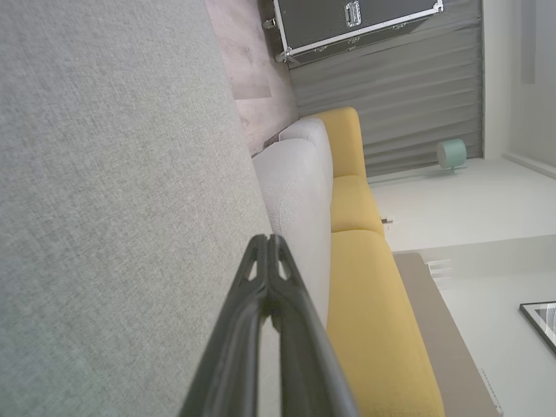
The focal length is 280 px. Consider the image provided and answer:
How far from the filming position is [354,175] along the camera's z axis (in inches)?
109.29

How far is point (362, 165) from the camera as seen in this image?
9.394ft

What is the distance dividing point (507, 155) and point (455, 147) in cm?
83.8

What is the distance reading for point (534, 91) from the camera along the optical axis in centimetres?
278.1

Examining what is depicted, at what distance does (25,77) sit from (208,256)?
15.3 centimetres

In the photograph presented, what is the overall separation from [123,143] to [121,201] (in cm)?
3.4

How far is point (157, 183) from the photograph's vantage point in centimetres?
18.0

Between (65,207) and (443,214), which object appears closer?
(65,207)

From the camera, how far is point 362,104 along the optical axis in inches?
135.22

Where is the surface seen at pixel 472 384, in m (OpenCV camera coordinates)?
(0.733, 0.663, 1.033)

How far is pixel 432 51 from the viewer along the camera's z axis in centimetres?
312.1

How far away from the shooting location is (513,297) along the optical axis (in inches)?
67.41

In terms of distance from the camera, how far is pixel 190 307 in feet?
0.618

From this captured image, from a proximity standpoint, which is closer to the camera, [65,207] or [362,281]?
[65,207]

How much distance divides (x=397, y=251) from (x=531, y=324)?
31.39 inches

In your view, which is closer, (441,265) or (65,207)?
(65,207)

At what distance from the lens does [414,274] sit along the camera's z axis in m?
1.733

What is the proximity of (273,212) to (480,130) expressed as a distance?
12.061 ft

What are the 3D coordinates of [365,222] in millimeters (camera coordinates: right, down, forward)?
(543, 86, 1796)

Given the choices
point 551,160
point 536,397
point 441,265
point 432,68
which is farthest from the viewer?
point 432,68

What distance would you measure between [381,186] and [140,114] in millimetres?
3393

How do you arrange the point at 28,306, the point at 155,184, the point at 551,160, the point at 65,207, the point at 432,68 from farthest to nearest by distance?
the point at 432,68
the point at 551,160
the point at 155,184
the point at 65,207
the point at 28,306

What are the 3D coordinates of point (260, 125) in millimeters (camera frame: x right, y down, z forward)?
(-111, -526, 1825)
